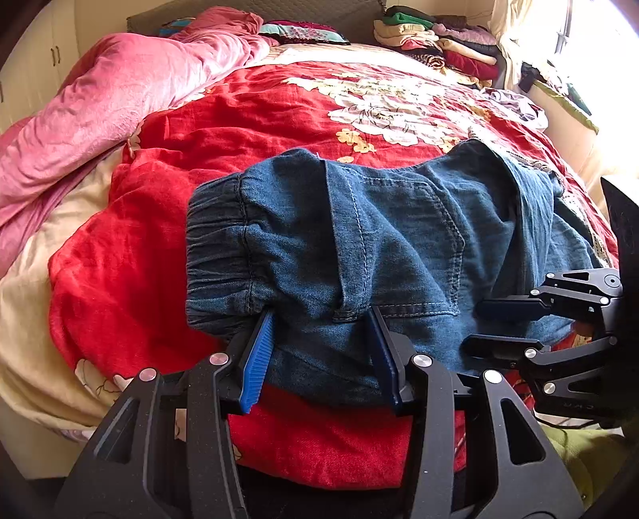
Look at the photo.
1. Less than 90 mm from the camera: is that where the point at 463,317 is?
no
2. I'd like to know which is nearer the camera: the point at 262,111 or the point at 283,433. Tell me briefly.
Looks like the point at 283,433.
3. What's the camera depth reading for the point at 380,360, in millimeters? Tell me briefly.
Looks like 86 mm.
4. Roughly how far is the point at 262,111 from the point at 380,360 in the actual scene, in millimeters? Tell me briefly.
Best guess: 300 mm.
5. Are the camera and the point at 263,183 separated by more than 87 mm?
yes
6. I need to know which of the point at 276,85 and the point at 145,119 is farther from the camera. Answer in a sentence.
The point at 276,85 lies farther out.
